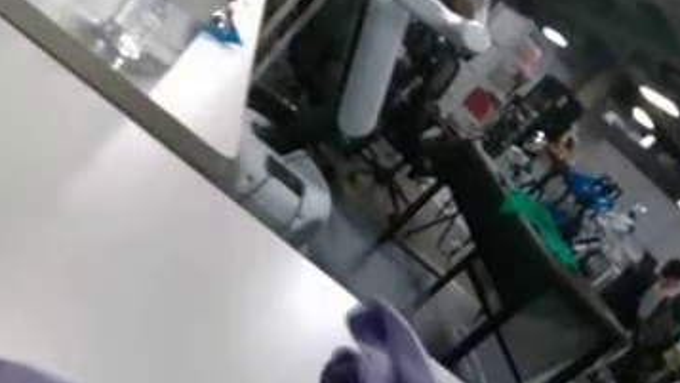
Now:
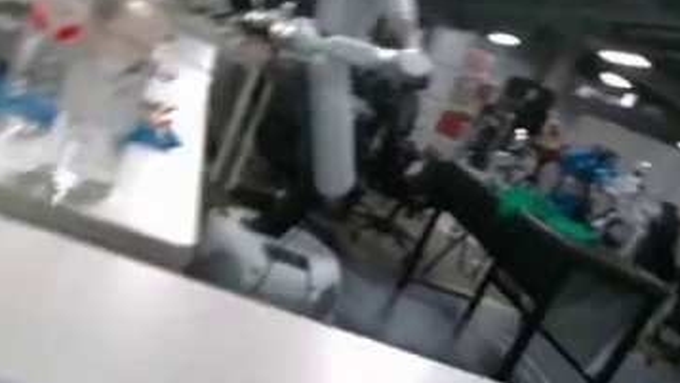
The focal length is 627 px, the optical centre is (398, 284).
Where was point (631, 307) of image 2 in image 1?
[587, 341]
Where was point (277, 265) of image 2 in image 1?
[272, 181]
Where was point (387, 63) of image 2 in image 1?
[450, 28]
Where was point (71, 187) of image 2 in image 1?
[132, 58]
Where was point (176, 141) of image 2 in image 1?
[235, 37]
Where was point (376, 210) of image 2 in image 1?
[380, 159]
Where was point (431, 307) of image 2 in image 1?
[401, 272]
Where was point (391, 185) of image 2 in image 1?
[403, 140]
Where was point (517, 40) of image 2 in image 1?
[565, 42]
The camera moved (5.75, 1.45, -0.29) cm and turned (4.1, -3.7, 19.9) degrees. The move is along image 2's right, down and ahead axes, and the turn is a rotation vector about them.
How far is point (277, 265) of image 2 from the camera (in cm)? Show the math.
Match in image 1: (272, 181)
Lens distortion: small
Without the rotation = (272, 181) rotated by (-4.1, 3.7, -19.9) degrees = (294, 268)
Disparity in x = 294 - 277 = 17 px
Pixels from centre = 294 - 398 = -104 px
Depth = (focal length × move right - pixels from centre × move ahead) / disparity = (627 × 5.75 - (-104) × (-0.29)) / 17 = (3605.25 - 30.16) / 17 = 3575.09 / 17 = 210.3 cm
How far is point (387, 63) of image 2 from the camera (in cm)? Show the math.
Match in image 1: (450, 28)
Lens distortion: small
Without the rotation = (450, 28) rotated by (-4.1, 3.7, -19.9) degrees = (407, 68)
Disparity in x = 407 - 387 = 20 px
Pixels from centre = 407 - 398 = 9 px
Depth = (focal length × move right - pixels from centre × move ahead) / disparity = (627 × 5.75 - 9 × (-0.29)) / 20 = (3605.25 - (-2.61)) / 20 = 3607.86 / 20 = 180.4 cm
